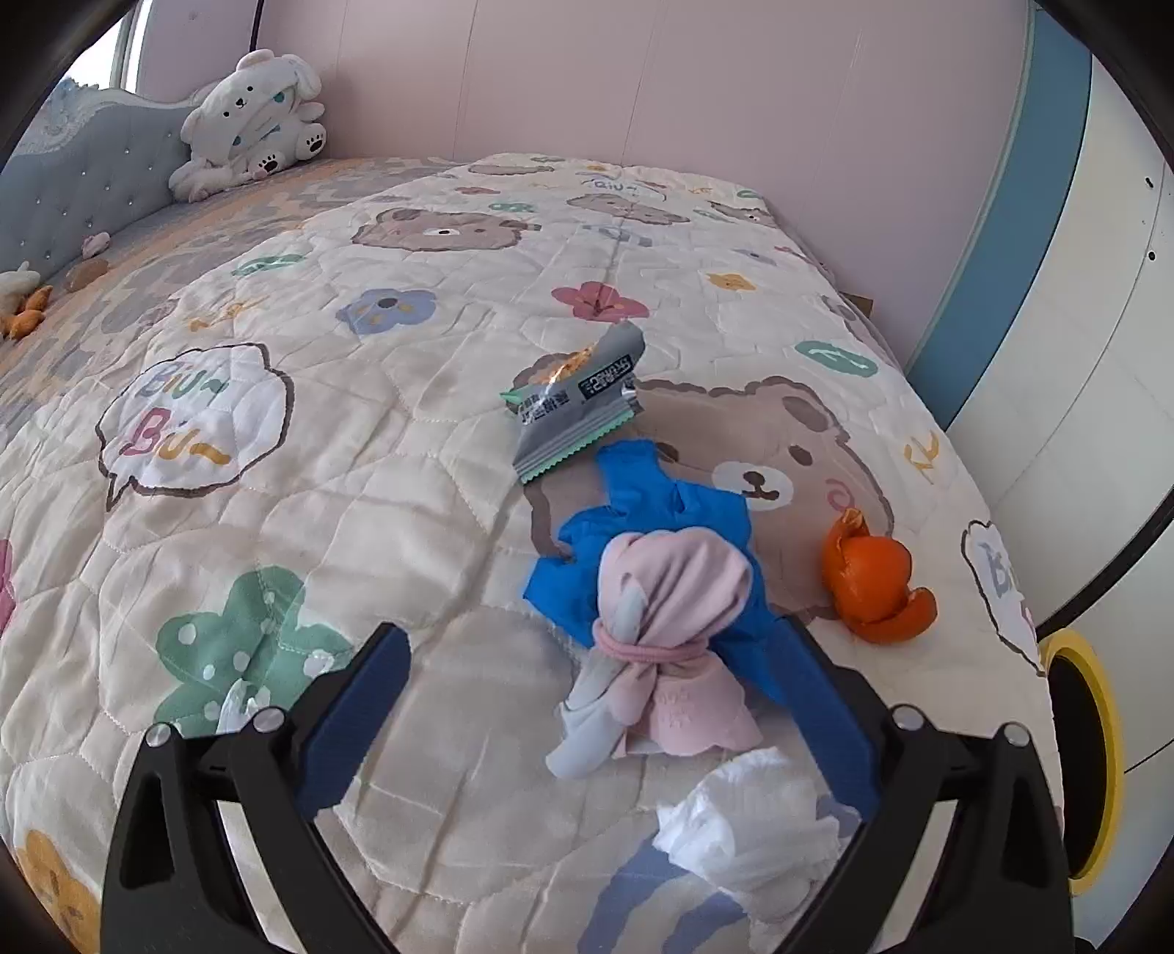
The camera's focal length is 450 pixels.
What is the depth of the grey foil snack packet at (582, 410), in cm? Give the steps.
Actual size ≈ 3.5 cm
Edges: (557, 371), (600, 437)
Size in pixels = √((600 - 557)² + (437 - 371)²) = 79 px
Depth = focal length × actual size / size in pixels = 450 × 3.5 / 79 = 19.9 cm
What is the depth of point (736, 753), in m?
0.132
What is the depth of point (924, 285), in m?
1.117
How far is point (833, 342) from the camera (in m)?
0.409
